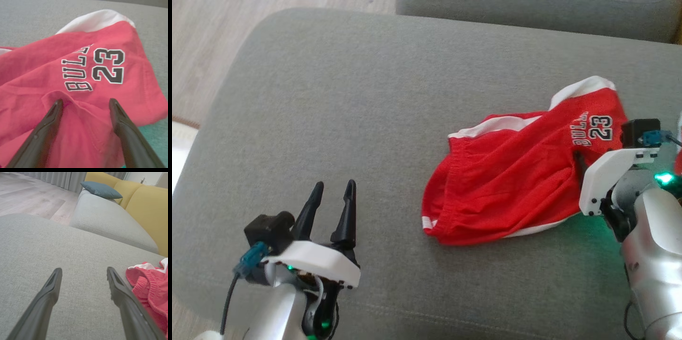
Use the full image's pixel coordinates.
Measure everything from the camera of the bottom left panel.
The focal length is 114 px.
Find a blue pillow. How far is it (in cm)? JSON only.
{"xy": [101, 189], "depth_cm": 150.0}
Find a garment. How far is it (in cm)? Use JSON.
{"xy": [167, 298], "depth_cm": 20.1}
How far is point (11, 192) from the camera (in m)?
1.61
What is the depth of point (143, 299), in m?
0.20
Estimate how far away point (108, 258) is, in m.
0.31
